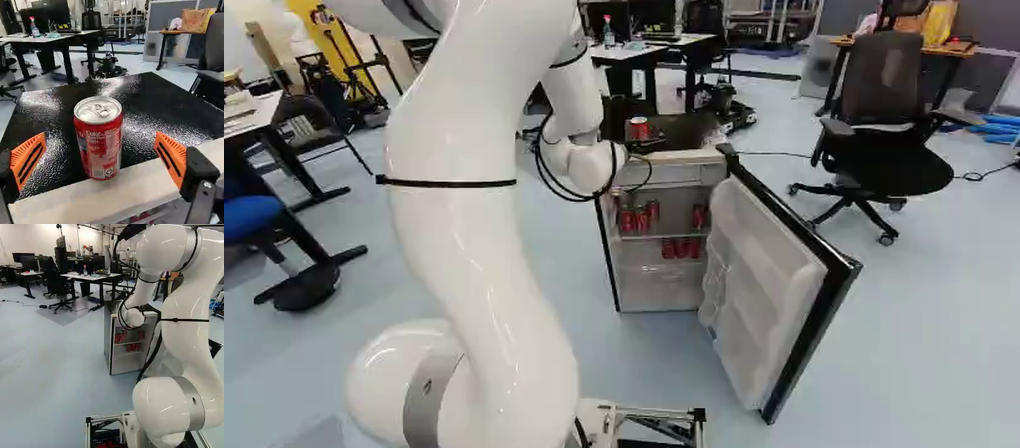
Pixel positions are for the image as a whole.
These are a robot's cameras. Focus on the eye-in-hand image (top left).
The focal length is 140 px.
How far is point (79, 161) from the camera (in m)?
0.22
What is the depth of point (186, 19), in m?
2.24
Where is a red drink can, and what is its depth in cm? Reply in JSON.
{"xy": [99, 137], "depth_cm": 14.8}
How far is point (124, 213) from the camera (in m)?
0.16
